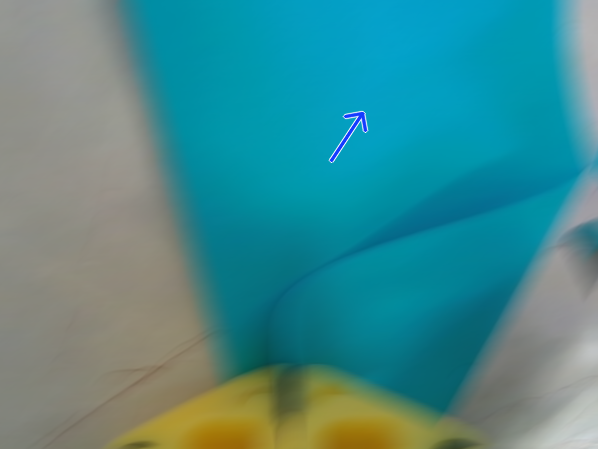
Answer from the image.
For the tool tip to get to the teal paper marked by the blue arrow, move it 1.4 centimetres right, 5.2 centimetres up and 1.8 centimetres forward.
